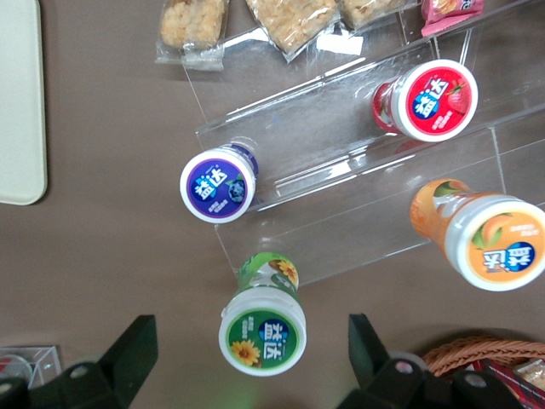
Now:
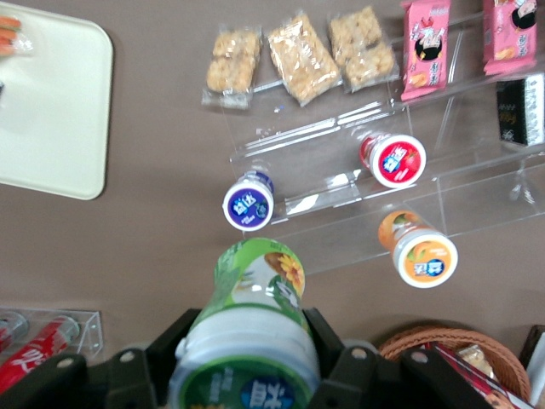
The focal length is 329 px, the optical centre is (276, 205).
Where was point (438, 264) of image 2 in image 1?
[525, 251]
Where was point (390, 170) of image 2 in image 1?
[425, 115]
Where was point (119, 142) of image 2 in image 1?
[61, 128]
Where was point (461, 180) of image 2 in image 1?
[504, 144]
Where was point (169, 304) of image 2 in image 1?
hidden
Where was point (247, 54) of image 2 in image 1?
out of view
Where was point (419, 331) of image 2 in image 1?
[462, 345]
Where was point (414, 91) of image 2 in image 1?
[439, 22]
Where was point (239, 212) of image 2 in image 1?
[204, 196]
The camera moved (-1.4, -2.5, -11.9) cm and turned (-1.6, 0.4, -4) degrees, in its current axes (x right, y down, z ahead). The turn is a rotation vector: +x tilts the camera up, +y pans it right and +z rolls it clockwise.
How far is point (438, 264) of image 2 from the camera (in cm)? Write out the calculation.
Match in image 1: (525, 251)
Lens distortion: small
Corrected for the turn = (525, 251) rotated by (1.6, -0.4, 4) degrees = (517, 258)
Shift in x = 517 - 438 = 79 px
Pixels from centre = 517 - 276 = 241 px
Depth = (focal length × move right - pixels from centre × move ahead) / shift = (329 × (-1.4) - 241 × (-11.9)) / 79 = (-460.6 - (-2867.9)) / 79 = 2407.3 / 79 = 30.5 cm
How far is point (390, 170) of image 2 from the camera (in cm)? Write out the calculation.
Match in image 1: (425, 115)
Lens distortion: small
Corrected for the turn = (425, 115) rotated by (1.6, -0.4, 4) degrees = (430, 116)
Shift in y = 116 - 170 = -54 px
Pixels from centre = 116 - 205 = -89 px
Depth = (focal length × move down - pixels from centre × move ahead) / shift = (329 × (-2.5) - (-89) × (-11.9)) / (-54) = (-822.5 - 1059.1) / (-54) = -1881.6 / (-54) = 34.8 cm
